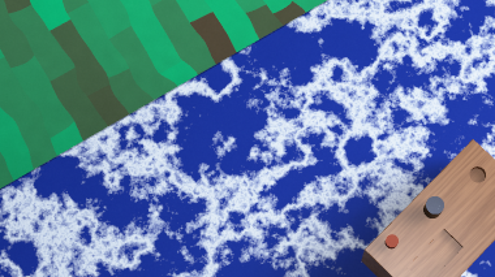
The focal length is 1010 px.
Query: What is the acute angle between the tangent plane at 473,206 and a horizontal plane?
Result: ~0 deg
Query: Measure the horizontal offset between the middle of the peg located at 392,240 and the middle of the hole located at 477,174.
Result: ~9 cm
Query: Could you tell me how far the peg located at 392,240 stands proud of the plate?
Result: ~1 cm
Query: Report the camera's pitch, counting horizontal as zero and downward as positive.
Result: ~76 deg
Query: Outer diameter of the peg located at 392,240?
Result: ~1 cm
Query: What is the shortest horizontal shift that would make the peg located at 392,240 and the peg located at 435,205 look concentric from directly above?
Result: ~4 cm
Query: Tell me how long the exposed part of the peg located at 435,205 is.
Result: ~2 cm
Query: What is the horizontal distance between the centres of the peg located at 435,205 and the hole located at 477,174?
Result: ~5 cm
